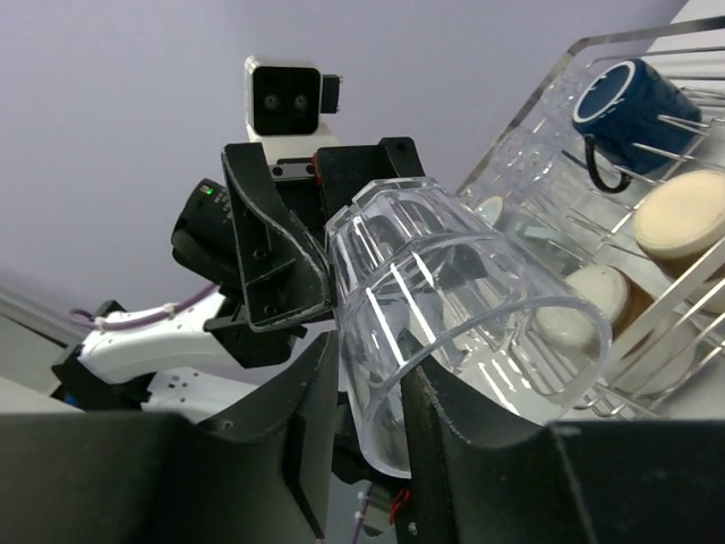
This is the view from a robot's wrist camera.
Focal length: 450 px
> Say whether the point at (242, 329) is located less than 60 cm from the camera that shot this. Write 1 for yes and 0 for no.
1
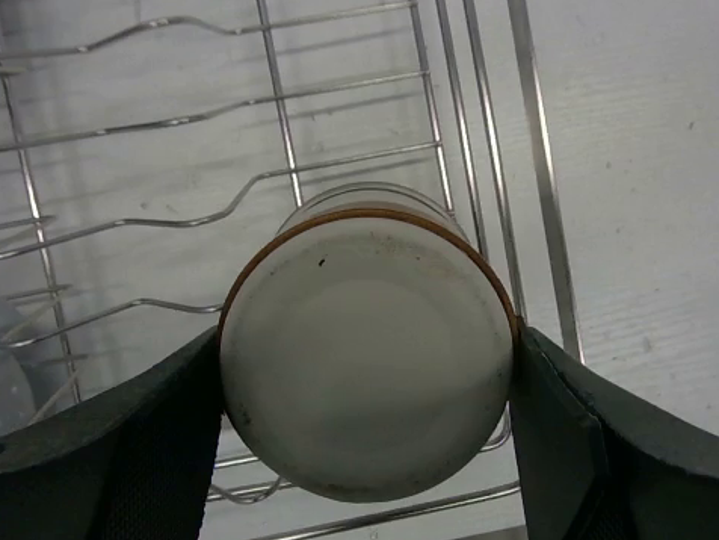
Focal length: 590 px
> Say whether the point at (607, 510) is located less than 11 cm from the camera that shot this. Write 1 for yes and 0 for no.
1
